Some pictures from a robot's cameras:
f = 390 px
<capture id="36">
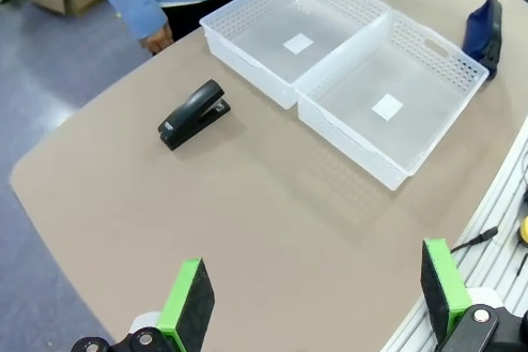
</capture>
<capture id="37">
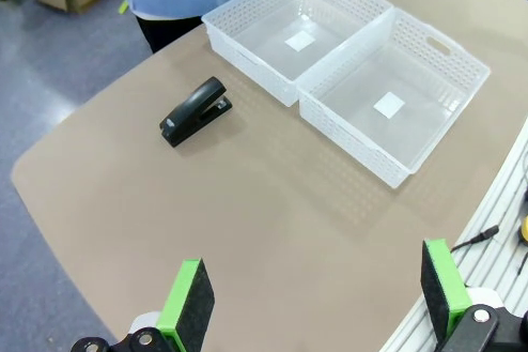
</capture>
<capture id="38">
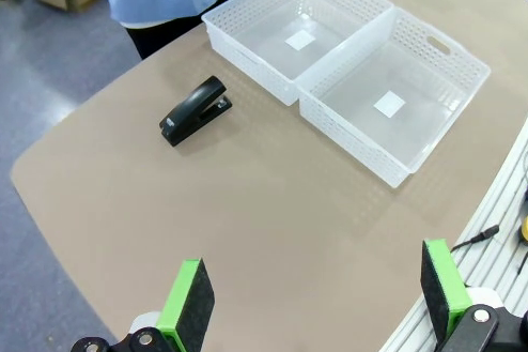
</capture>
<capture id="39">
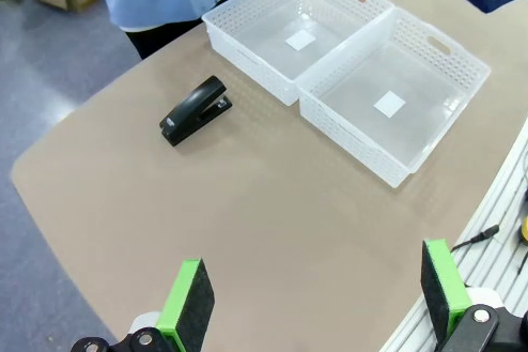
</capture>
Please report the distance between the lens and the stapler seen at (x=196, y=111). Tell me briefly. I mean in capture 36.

The depth is 56.2 cm.

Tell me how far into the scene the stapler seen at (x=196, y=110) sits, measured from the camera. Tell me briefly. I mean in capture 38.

Close to 56.1 cm.

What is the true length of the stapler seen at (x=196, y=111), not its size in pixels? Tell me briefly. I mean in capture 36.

11.9 cm.

